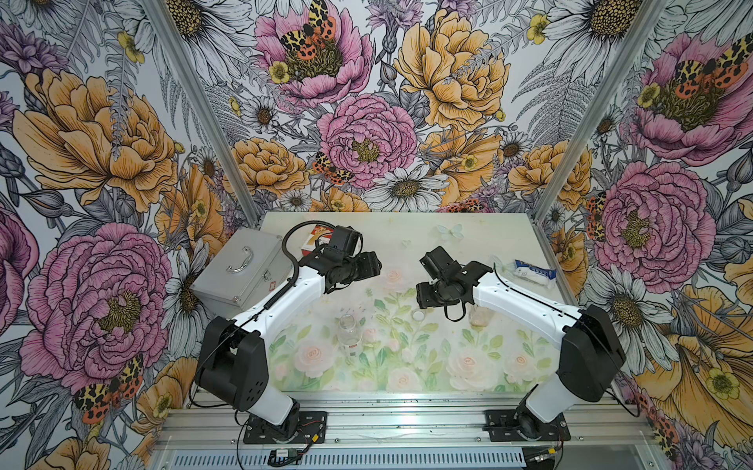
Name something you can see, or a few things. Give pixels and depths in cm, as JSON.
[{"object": "blue white bandage packet", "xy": [521, 268], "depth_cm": 104.1}]
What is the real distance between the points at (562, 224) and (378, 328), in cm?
79.5
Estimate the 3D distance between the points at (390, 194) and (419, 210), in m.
0.157
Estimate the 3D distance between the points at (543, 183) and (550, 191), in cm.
3.8
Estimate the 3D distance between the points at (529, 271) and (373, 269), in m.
0.579
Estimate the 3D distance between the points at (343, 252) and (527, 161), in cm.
80.9
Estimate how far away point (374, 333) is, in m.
0.919
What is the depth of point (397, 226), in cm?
124.8
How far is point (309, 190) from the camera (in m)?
1.179
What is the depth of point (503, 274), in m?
1.068
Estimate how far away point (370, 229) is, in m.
1.215
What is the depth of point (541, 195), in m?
1.208
